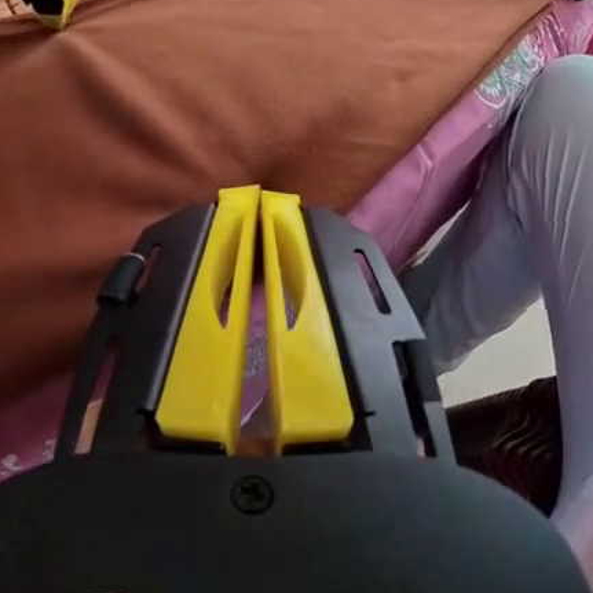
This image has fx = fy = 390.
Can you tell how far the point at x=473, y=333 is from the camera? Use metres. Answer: 0.515 m
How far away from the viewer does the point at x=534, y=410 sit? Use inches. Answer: 14.8 in
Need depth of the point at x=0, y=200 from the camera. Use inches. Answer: 5.7 in
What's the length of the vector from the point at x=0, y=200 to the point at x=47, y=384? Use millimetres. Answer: 87 mm
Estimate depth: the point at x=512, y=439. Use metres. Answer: 0.377 m
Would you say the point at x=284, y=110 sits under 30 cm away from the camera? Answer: yes
